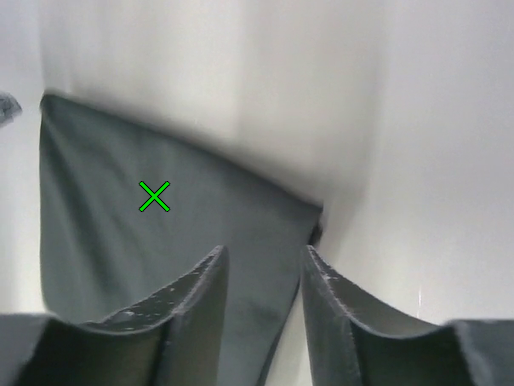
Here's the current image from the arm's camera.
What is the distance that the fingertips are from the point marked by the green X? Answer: 0.148 meters
